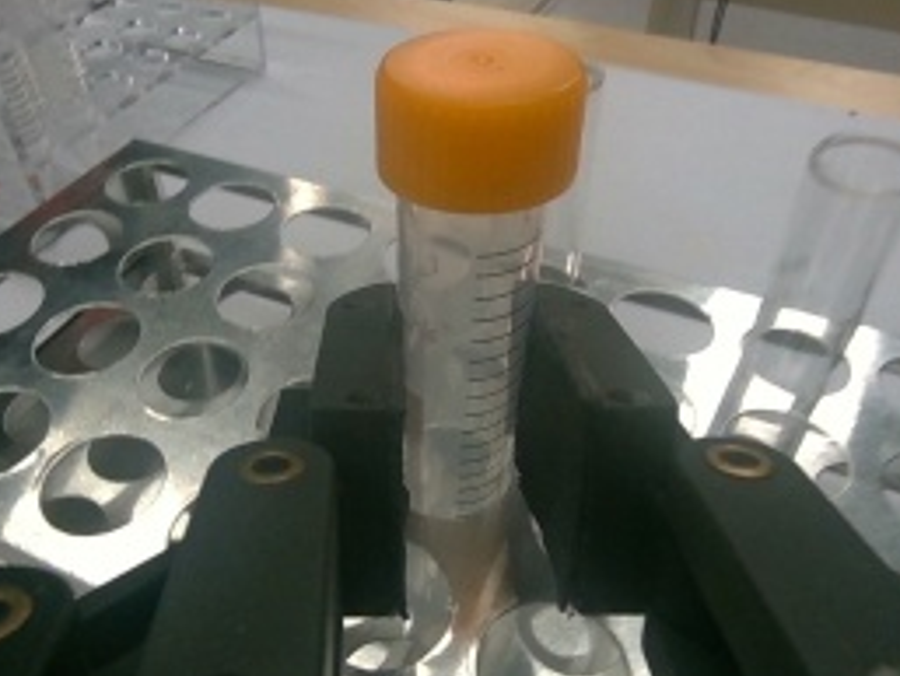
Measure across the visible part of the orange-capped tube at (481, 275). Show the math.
Actual size ≈ 5.6 cm
Opposite edges: (481, 33), (481, 509)
Apparent size = 509 - 33 = 476 px
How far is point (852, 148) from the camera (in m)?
0.10
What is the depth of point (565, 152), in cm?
7.2
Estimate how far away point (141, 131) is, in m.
0.31
